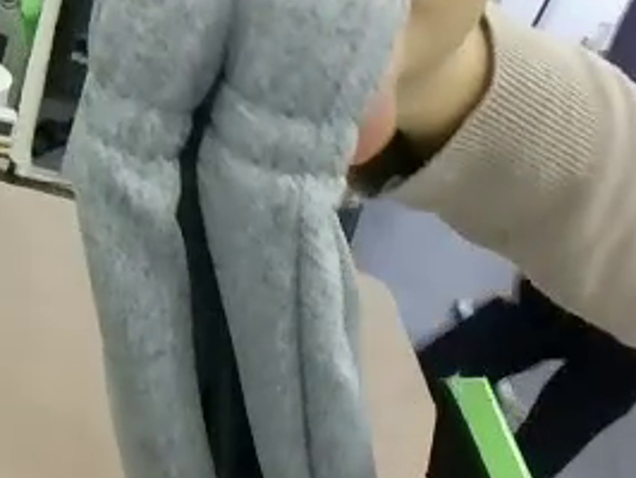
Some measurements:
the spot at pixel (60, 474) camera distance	62.1 cm
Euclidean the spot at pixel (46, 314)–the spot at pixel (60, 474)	18.4 cm
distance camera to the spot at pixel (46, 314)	75.9 cm
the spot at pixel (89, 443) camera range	66.1 cm
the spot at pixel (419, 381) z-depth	91.9 cm
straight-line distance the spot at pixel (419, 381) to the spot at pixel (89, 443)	38.6 cm
